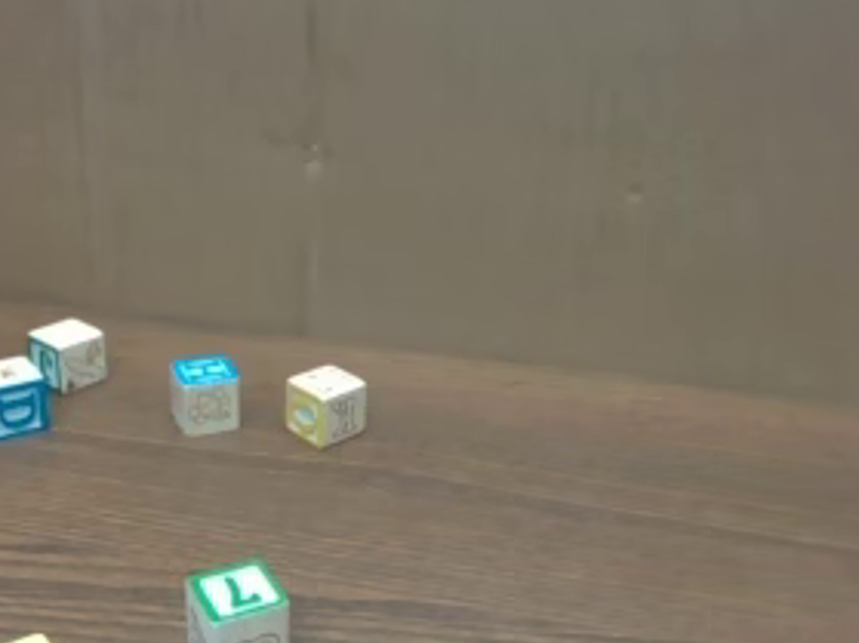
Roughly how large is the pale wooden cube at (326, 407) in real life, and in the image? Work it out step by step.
True span ≈ 4.2 cm
Edges: (326, 367), (326, 447)
Span in the image = 447 − 367 = 80 px
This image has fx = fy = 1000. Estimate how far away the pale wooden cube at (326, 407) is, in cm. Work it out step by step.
Depth = focal length × true span ÷ span in the image = 1000 × 4.2 ÷ 80 = 52.5 cm
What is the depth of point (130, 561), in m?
0.422
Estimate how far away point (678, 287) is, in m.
0.592
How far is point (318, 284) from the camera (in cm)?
63.3
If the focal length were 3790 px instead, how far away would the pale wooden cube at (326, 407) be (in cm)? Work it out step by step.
Depth = focal length × true span ÷ span in the image = 3790 × 4.2 ÷ 80 = 199.0 cm
